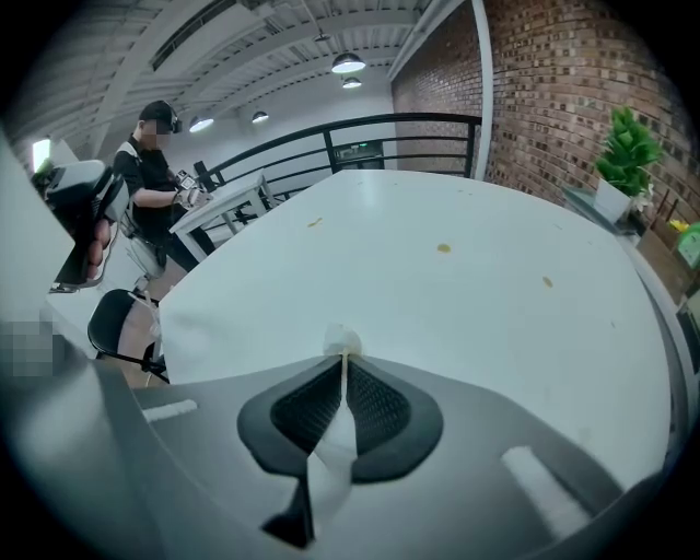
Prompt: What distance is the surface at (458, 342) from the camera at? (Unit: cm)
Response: 10.1 centimeters.

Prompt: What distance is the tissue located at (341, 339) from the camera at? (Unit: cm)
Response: 11.4 centimeters.

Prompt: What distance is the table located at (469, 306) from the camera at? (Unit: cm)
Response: 11.6 centimeters.

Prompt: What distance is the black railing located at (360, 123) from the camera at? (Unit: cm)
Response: 114.4 centimeters.

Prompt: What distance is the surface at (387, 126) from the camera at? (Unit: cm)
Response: 417.8 centimeters.

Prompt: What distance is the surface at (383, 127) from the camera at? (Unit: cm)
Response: 419.8 centimeters.

